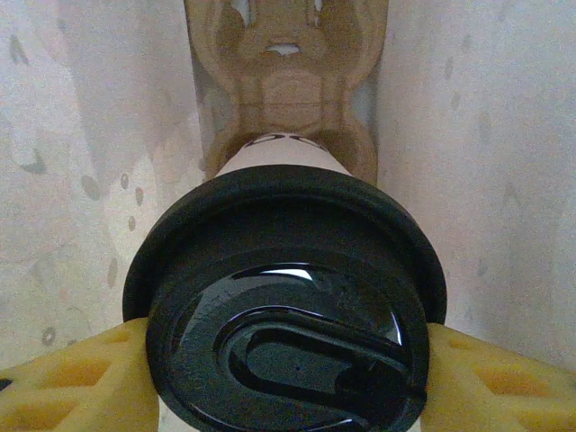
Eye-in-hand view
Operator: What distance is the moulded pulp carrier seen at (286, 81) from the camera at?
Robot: About 23.9 cm.
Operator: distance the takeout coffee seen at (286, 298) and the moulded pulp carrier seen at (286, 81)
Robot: About 19.5 cm.
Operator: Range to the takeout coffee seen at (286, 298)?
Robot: About 7.7 cm.
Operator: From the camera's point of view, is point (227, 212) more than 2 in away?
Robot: Yep.
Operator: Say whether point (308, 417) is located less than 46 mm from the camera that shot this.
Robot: Nope.
